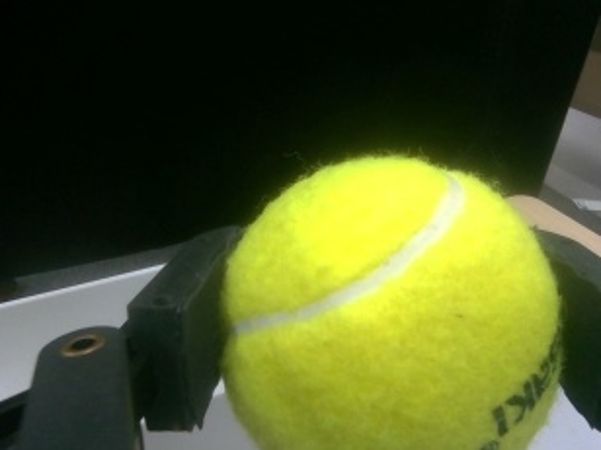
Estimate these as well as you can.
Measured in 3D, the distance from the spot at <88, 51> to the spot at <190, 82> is 7.9 in.
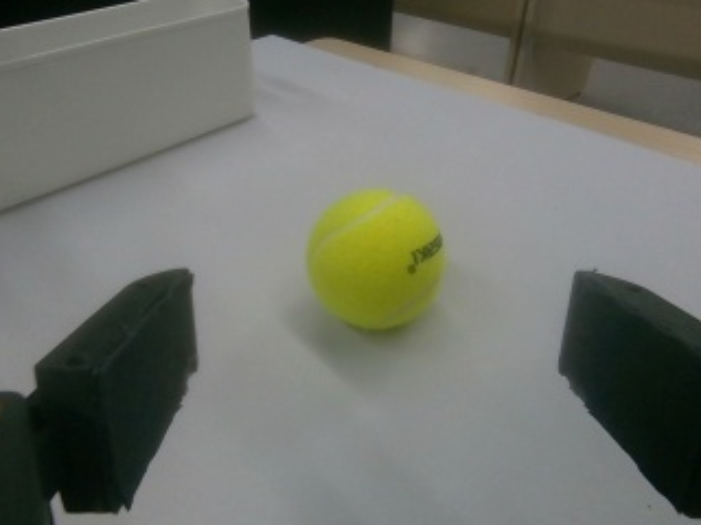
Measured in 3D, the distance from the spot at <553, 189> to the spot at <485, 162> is 2.2 in.
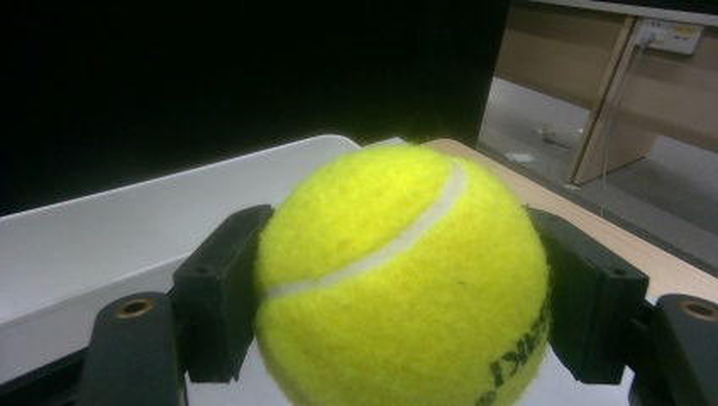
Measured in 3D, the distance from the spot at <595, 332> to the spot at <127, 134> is 45.1 in.
